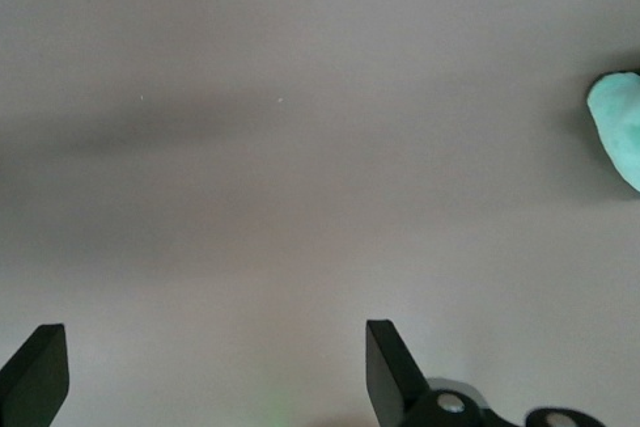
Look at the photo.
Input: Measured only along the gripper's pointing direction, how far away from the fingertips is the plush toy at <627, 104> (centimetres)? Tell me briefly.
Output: 20.2 cm more.
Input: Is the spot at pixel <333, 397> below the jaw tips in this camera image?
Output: Yes.
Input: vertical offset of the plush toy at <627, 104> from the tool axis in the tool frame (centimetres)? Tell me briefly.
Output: Just 6.7 cm up.
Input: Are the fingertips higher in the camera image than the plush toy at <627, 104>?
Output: No.
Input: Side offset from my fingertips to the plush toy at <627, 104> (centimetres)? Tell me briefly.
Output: Should be 28.3 cm to the right.
